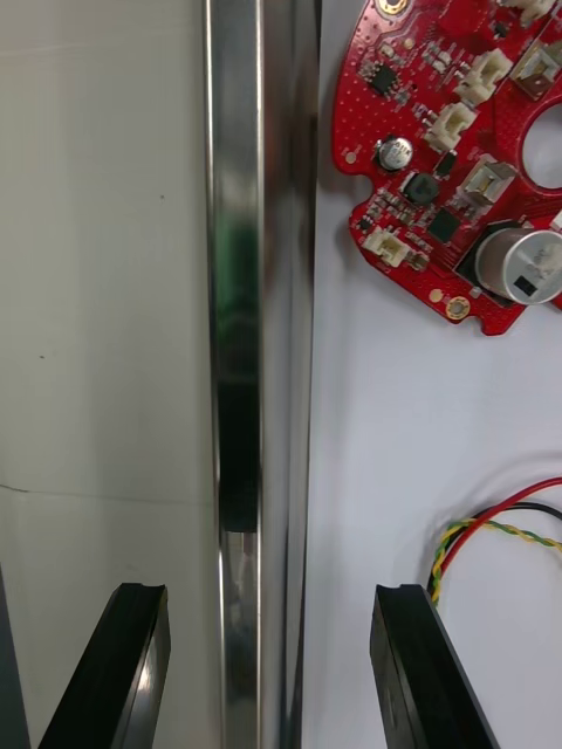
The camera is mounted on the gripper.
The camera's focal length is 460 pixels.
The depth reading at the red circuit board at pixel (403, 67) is 97 millimeters.
